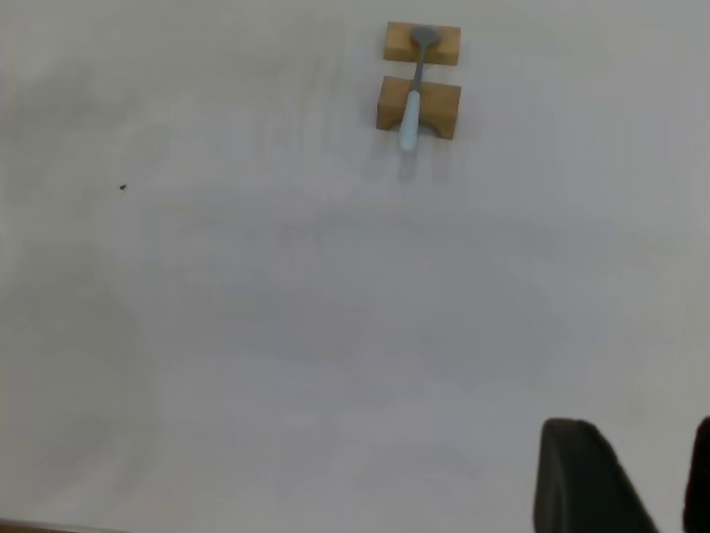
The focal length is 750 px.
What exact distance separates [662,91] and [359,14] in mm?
255

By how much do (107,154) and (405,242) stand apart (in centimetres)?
23.5

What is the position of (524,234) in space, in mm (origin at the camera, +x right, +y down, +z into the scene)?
(121, -23, 543)

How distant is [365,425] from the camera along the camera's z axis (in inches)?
18.57

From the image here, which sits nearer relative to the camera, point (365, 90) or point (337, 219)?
point (337, 219)

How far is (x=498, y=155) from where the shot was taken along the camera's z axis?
0.577 metres

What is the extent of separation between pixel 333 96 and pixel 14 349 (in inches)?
11.82

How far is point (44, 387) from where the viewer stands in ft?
1.579

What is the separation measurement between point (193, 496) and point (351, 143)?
0.282 meters

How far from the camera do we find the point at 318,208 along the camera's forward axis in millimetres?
551

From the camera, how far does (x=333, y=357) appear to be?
0.494m

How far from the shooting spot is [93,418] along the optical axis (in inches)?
18.57

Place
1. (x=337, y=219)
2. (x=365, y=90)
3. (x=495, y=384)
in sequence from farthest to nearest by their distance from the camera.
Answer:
(x=365, y=90) → (x=337, y=219) → (x=495, y=384)

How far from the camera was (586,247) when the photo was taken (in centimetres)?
53.8

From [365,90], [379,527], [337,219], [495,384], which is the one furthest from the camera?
[365,90]

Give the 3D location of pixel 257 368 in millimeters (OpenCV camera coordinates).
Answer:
(-63, 66, 489)

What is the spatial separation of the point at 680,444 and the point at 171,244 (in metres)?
0.358

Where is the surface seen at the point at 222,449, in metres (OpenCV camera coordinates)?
(-0.081, 0.112, 0.463)

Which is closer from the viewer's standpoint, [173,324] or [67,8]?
[173,324]

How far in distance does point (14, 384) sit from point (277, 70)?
1.020 ft

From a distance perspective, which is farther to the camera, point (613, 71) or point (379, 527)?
point (613, 71)

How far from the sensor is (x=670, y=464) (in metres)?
0.464

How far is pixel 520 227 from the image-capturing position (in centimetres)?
54.5
